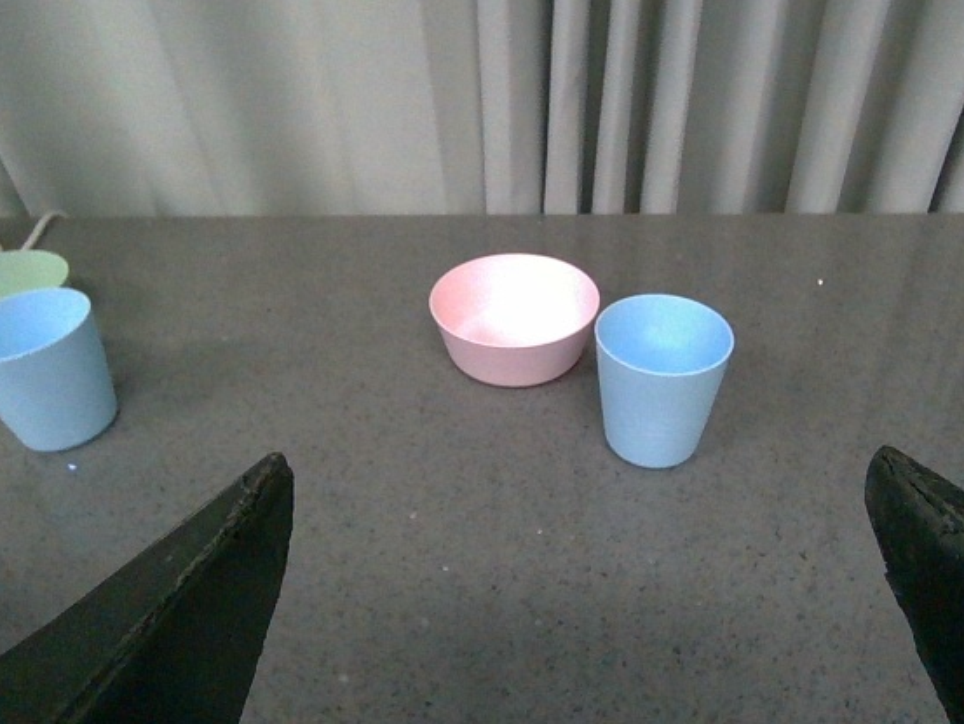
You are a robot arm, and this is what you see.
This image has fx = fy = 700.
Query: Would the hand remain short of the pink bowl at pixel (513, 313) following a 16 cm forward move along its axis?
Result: yes
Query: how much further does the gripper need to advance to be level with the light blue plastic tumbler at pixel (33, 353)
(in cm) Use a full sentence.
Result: The light blue plastic tumbler at pixel (33, 353) lies ahead of the gripper tips, along the gripper axis, by 24.7 cm.
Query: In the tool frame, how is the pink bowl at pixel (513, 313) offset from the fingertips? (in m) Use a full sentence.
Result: In the tool frame, the offset from the fingertips to the pink bowl at pixel (513, 313) is 0.015 m left, 0.201 m down and 0.393 m forward.
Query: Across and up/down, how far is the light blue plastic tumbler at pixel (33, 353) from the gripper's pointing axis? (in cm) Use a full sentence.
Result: To line the gripper up with the light blue plastic tumbler at pixel (33, 353) in its own frame, it should move 28.3 cm left and 14.4 cm down.
